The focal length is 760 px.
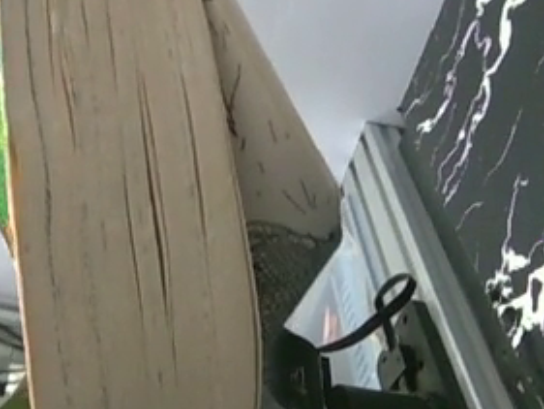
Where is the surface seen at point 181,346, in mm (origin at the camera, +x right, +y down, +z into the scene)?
(-10, 15, 83)

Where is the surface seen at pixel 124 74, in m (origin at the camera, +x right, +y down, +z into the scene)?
(-0.016, -0.014, 0.081)

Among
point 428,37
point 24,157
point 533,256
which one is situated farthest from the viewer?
point 428,37

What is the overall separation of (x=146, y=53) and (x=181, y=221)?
0.74 inches

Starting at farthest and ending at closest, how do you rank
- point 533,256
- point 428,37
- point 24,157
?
point 428,37, point 533,256, point 24,157

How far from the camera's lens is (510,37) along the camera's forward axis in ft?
1.476

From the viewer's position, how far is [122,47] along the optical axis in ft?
0.265

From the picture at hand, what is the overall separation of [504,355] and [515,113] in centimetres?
12.8

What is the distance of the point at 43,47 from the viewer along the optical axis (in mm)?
78

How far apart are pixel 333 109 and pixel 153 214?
564mm

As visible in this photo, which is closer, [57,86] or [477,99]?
[57,86]

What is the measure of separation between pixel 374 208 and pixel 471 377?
18.0 centimetres

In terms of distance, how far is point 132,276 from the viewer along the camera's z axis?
3.18 inches

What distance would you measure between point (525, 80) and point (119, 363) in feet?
1.277

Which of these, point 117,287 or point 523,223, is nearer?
point 117,287

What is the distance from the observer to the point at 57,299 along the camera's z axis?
3.08 inches

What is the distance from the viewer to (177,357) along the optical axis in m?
0.082

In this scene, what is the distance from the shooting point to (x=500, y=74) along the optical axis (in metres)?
0.455

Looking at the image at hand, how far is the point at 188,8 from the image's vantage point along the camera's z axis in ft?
0.275

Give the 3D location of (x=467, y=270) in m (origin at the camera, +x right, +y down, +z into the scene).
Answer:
(0.110, 0.036, 0.462)

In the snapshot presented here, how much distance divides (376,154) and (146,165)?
52.9 cm

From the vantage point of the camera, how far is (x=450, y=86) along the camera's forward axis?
1.694ft

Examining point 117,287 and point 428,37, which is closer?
point 117,287
